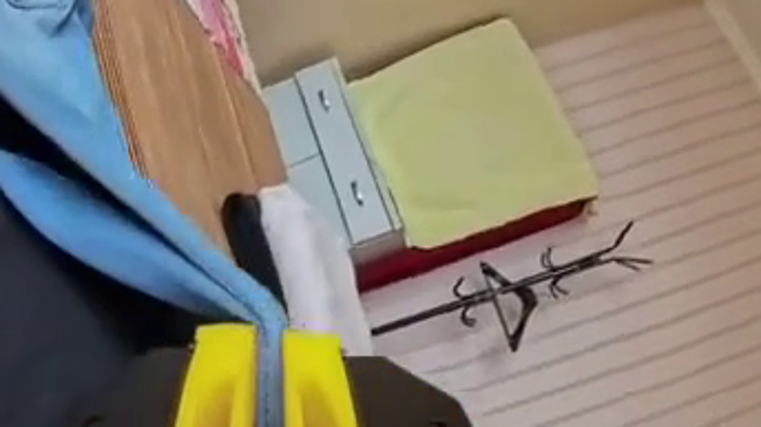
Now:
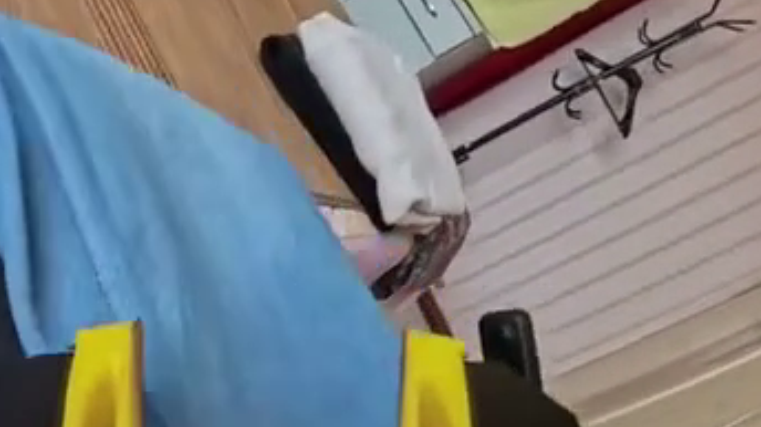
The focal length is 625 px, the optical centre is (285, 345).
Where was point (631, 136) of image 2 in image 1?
[518, 350]
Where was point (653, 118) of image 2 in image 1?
[541, 337]
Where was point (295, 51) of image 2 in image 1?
[253, 214]
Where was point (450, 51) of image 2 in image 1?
[367, 241]
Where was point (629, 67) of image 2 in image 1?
[527, 286]
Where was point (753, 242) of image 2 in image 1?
out of view
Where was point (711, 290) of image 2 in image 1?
out of view
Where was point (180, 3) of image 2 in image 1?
[173, 141]
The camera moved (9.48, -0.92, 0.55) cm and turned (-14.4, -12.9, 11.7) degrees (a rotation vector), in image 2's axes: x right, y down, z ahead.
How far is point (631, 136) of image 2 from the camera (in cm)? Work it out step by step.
Same point in image 1: (518, 350)
Lens distortion: too large to triangulate
Depth ≈ 285.7 cm
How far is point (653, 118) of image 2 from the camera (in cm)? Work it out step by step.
Same point in image 1: (541, 337)
Lens distortion: too large to triangulate
Depth ≈ 278.8 cm
